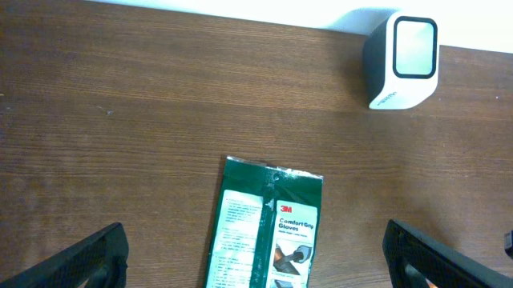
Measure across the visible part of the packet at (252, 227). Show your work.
Actual size ≈ 13.4 cm
Opposite edges: (215, 221), (315, 238)
Apparent size = √((315 - 215)² + (238 - 221)²) = 101 px
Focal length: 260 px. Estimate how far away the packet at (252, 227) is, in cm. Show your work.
Distance from the camera = focal length · actual size / apparent size = 260 · 13.4 / 101 = 34.5 cm
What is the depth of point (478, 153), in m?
0.443
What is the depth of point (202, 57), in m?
0.385
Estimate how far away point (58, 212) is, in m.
0.298
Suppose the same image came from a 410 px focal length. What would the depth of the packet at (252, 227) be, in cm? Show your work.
Distance from the camera = focal length · actual size / apparent size = 410 · 13.4 / 101 = 54.4 cm
